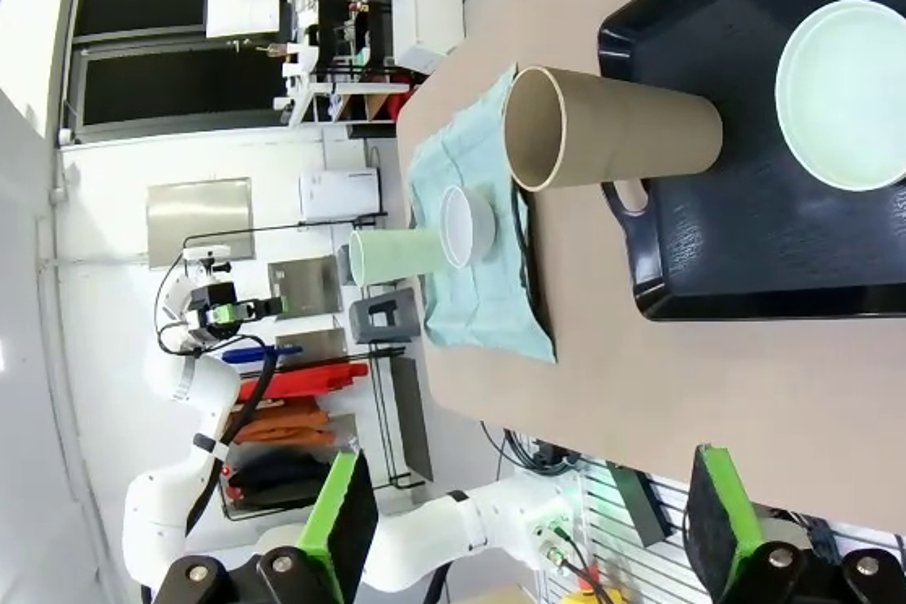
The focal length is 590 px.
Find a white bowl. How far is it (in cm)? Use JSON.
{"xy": [859, 90], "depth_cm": 28.8}
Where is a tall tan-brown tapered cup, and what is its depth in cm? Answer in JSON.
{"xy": [577, 130], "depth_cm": 36.0}
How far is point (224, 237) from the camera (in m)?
3.812
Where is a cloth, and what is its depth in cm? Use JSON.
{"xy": [476, 306], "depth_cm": 87.9}
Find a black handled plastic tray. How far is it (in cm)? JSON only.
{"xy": [750, 237], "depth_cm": 43.6}
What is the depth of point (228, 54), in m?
3.733
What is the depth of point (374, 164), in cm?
433.3
